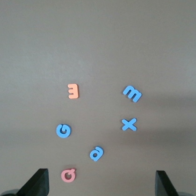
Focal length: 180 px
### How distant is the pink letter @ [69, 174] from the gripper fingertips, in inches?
Distance from the claw tips to the pink letter @ [69, 174] is estimated at 11.8 in.

